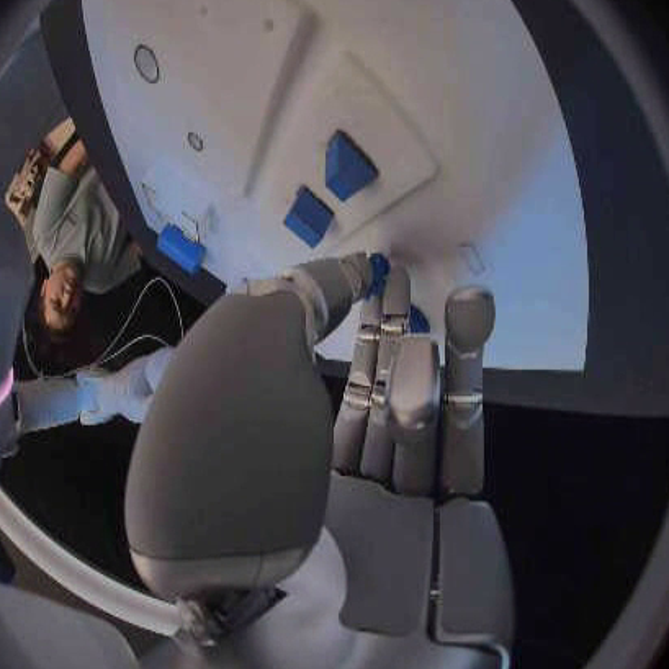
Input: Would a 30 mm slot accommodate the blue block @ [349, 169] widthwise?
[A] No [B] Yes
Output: [B]
